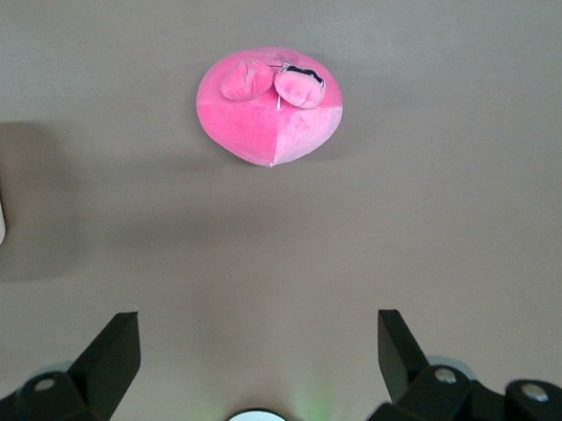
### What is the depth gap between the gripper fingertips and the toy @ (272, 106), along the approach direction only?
0.295 m.

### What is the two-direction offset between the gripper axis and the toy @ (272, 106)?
0.001 m to the left and 0.098 m up.

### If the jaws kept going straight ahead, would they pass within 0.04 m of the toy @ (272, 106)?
No.

